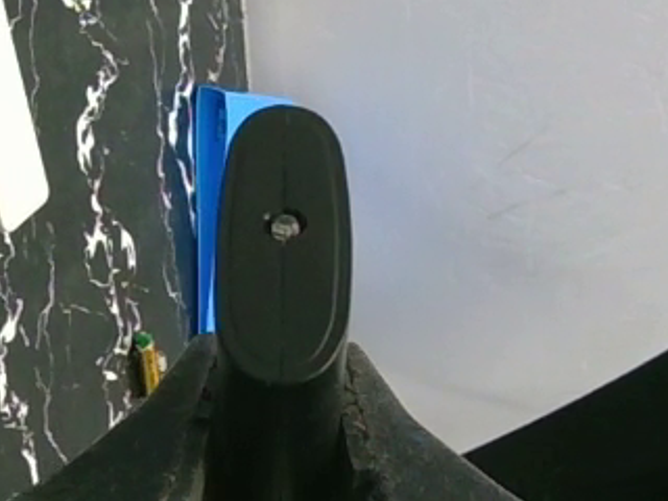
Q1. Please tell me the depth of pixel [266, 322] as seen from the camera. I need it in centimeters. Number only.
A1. 9.2

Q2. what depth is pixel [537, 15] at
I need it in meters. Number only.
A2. 0.673

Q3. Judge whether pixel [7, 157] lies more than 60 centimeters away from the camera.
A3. No

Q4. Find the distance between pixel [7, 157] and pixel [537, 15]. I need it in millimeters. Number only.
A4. 452

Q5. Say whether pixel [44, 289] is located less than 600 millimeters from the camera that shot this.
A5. Yes

